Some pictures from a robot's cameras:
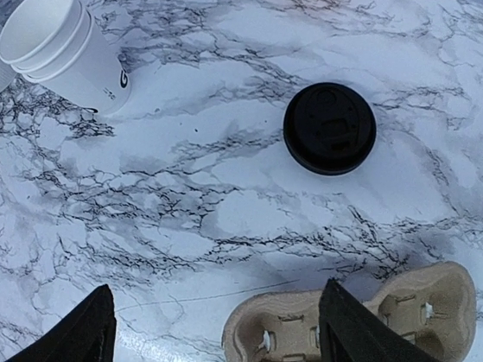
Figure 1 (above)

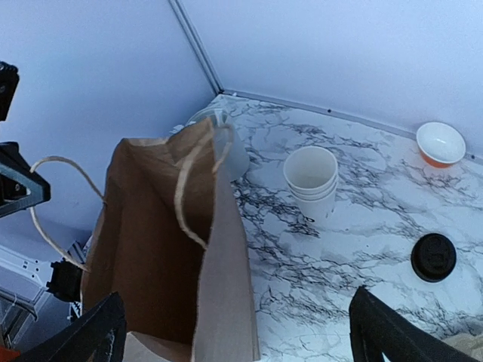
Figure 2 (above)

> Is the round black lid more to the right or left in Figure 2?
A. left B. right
B
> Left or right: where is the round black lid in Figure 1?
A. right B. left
A
